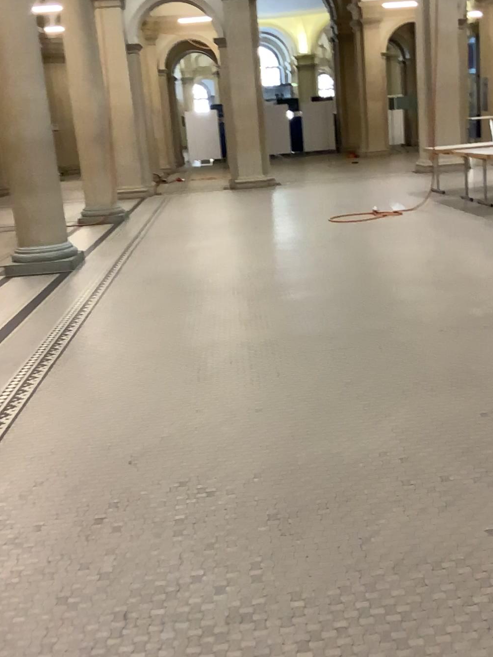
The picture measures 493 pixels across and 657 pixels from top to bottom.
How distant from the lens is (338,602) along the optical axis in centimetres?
245

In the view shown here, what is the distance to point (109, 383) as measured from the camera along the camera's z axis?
4.63 m

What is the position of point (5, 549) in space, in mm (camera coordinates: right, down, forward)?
(-871, 799, 2952)

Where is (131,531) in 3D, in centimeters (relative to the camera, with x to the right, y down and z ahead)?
(-42, 75, 298)

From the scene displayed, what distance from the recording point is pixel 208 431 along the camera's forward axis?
12.5ft

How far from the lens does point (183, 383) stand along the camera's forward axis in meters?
4.52

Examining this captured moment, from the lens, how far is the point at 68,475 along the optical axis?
11.5ft

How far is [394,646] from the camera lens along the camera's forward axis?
7.33ft

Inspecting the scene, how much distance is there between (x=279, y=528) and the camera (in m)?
2.90

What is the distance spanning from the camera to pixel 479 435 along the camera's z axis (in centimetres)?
350

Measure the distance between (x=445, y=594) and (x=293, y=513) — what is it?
723mm

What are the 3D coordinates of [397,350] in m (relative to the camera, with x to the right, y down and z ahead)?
(0.91, 0.13, 4.73)

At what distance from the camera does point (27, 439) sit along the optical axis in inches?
155
